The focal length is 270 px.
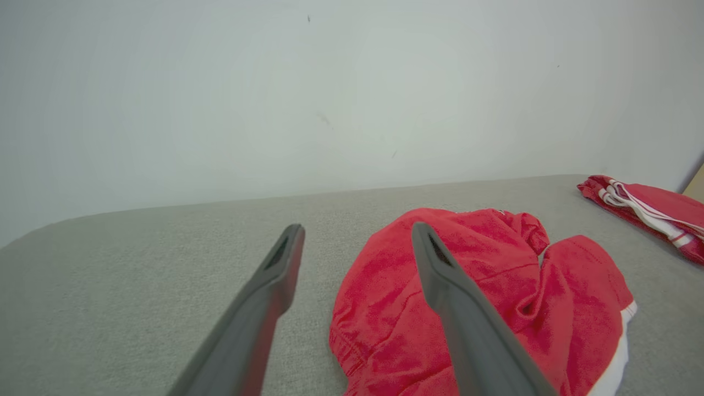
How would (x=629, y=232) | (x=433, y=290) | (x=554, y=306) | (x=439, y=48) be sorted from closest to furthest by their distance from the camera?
(x=433, y=290), (x=554, y=306), (x=629, y=232), (x=439, y=48)

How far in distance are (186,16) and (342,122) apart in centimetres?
31.0

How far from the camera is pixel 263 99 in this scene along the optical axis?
1.624 feet

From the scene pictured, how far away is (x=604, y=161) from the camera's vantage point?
0.81 metres

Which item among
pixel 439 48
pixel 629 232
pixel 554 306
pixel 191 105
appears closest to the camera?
pixel 554 306

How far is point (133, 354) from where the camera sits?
0.19m

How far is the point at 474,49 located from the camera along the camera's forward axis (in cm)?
54.5

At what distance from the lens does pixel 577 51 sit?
601mm

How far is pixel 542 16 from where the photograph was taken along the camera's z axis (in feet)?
1.78

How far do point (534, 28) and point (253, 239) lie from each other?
698 millimetres

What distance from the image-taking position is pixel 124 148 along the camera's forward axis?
0.47 meters

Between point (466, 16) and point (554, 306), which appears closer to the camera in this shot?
point (554, 306)

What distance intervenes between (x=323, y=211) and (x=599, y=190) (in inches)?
17.04

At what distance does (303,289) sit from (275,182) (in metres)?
0.38

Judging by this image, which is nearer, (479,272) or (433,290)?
(433,290)

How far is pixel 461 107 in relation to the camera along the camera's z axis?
1.969ft

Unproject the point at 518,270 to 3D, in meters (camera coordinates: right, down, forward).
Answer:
(0.126, 0.047, 0.203)

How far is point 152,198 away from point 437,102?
0.63 meters

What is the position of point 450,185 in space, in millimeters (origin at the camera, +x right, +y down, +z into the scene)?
(168, -44, 469)

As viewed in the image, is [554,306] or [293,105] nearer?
[554,306]

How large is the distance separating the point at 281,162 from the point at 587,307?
0.52m

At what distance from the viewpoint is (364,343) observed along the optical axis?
168 millimetres

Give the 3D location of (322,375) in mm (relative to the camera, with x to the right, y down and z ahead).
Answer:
(-21, 114, 183)
